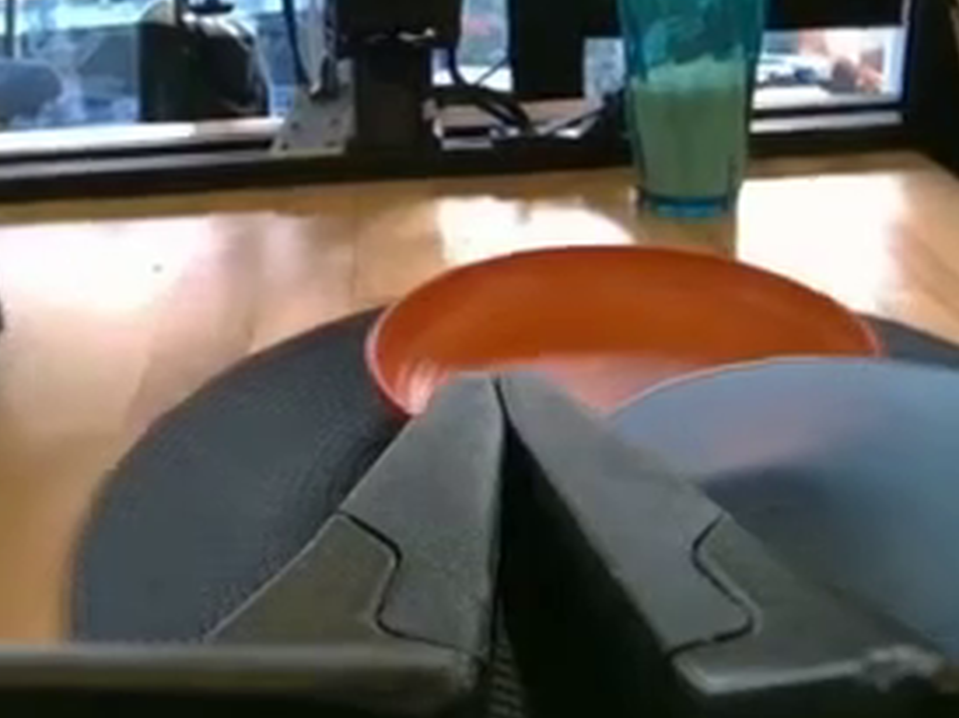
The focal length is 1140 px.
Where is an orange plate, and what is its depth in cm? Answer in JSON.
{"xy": [617, 320], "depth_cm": 51.9}
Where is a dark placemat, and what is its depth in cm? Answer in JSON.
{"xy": [243, 467], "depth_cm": 42.6}
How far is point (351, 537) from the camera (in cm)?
7.1
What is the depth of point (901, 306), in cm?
53.5
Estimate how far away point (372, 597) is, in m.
0.063
